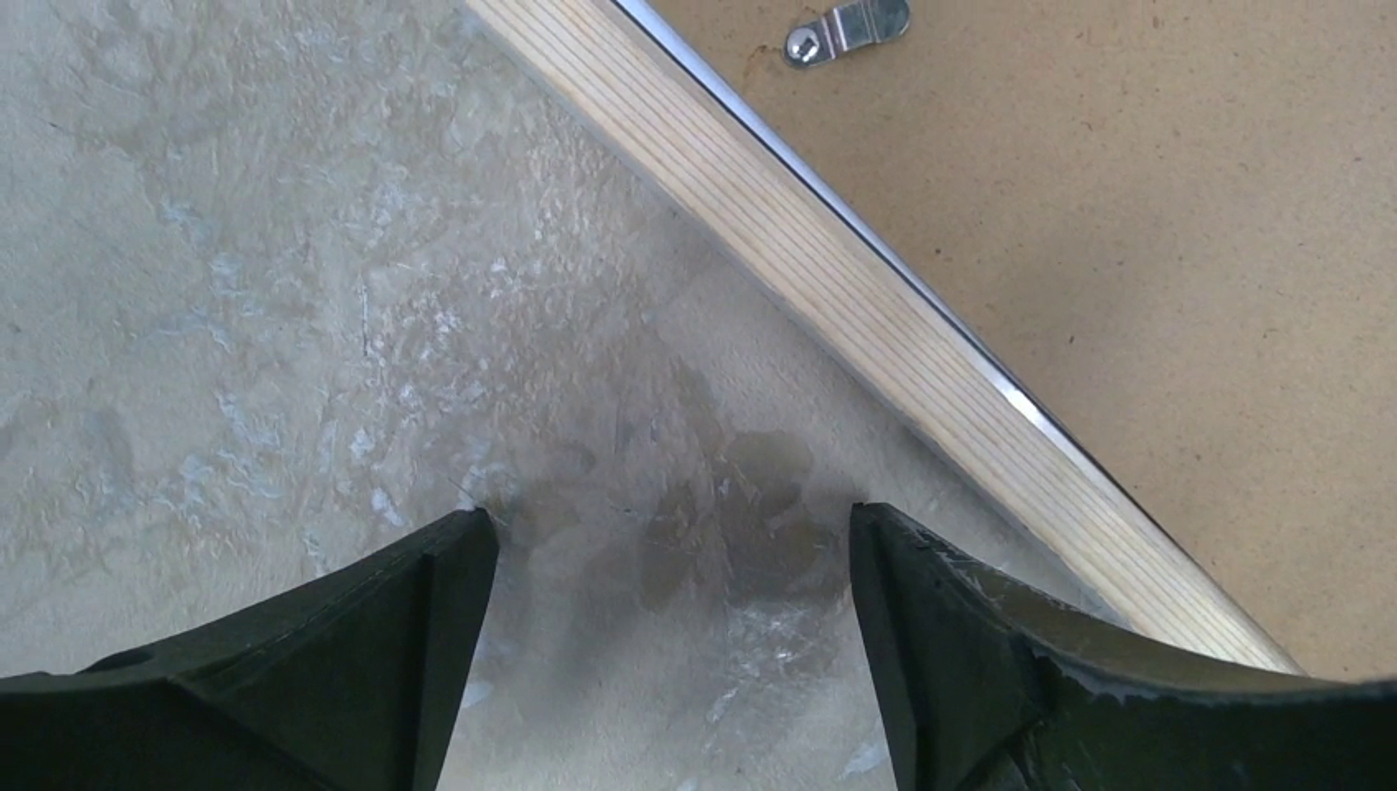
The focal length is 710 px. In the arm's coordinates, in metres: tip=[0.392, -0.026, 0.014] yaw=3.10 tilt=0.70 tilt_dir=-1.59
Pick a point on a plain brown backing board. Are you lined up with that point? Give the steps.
Plain brown backing board: pixel (1112, 160)
Where the gripper would land, going straight down: (672, 518)
Error right in the picture ≈ 0.088 m
Error up in the picture ≈ 0.074 m
Picture right, in the arm's axes = (cos(yaw), sin(yaw)) = (cos(3.10), sin(3.10)) = (-0.999, 0.042)
Picture up, in the arm's axes = (-sin(yaw), cos(yaw)) = (-0.042, -0.999)
Move = error right × picture right + error up × picture up = 0.088 × (-0.999, 0.042) + 0.074 × (-0.042, -0.999) = (-0.091, -0.070) m
New position = tip + move = (0.392, -0.026) + (-0.091, -0.070) = (0.301, -0.096) m
Distance to move = √((-0.091)² + (-0.070)²) = 0.115 m
Lined up (within 0.02 m)? 0.115 ≥ 0.02, so no
